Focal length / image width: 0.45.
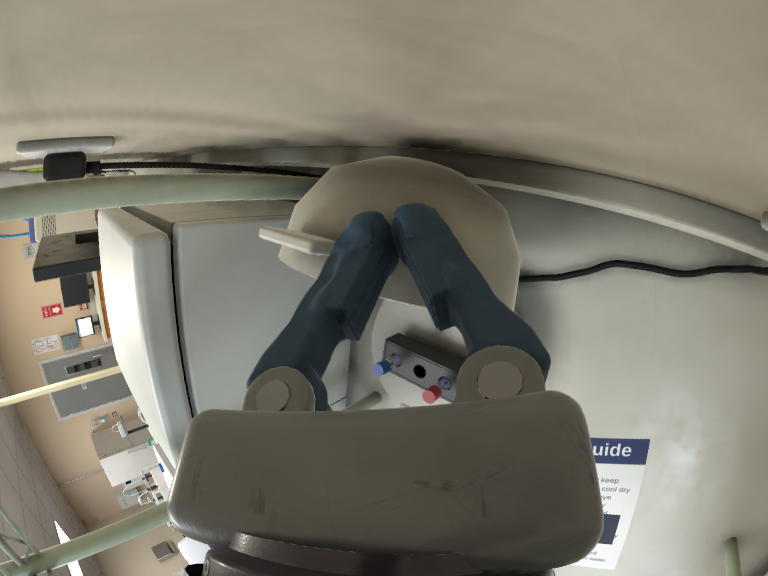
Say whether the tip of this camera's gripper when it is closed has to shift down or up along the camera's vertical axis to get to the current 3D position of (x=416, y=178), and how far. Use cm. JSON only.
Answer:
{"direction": "up", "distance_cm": 3.2}

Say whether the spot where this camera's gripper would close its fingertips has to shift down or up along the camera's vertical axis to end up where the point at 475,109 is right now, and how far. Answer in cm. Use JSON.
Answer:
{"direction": "up", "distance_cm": 3.9}

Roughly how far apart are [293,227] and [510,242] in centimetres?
11.8

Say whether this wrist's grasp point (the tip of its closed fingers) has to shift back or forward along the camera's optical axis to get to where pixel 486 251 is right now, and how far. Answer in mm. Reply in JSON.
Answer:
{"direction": "forward", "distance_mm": 37}

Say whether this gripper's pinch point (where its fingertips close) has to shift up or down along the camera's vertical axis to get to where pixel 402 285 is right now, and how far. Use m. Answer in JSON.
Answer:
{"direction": "down", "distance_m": 0.019}

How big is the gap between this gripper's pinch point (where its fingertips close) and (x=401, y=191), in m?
0.043

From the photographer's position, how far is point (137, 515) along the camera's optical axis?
19.2 cm

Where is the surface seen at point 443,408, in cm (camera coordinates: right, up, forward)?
(0.9, -1.8, 4.9)

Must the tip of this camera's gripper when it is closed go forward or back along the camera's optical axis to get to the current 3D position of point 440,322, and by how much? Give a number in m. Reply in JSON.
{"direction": "back", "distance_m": 0.028}

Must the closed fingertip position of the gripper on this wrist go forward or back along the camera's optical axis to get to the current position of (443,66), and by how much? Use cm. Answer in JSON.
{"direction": "back", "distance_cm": 5.5}

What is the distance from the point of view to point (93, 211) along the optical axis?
60.09 inches

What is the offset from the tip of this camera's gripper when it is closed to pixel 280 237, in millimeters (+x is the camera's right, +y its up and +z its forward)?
(-49, 2, 23)

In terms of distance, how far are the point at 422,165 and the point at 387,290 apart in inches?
2.90

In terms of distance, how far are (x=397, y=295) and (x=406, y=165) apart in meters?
0.070

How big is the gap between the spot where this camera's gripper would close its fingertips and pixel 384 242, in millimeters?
13

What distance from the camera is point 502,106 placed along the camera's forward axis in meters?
0.091

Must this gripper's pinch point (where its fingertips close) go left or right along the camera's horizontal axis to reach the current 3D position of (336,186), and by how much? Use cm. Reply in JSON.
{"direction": "left", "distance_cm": 2.9}

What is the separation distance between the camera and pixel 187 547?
1055mm

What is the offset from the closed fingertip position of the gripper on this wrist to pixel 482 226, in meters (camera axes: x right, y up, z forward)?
(0.043, 0.010, 0.040)

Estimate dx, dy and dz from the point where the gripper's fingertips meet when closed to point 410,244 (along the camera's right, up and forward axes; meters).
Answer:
(0.004, -0.008, -0.020)
